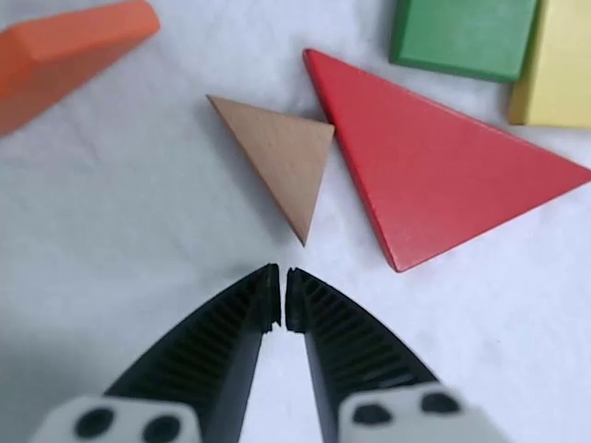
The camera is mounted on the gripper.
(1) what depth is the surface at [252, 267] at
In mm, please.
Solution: Approx. 130 millimetres.
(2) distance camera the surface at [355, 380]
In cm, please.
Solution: Approx. 8.4 centimetres.
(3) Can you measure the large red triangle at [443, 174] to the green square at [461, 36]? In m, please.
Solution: Approx. 0.037 metres.
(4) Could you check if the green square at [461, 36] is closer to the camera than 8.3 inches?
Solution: Yes.
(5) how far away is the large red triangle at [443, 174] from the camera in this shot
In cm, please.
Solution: Approx. 12.0 centimetres.
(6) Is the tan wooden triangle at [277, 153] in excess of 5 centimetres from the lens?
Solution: Yes.
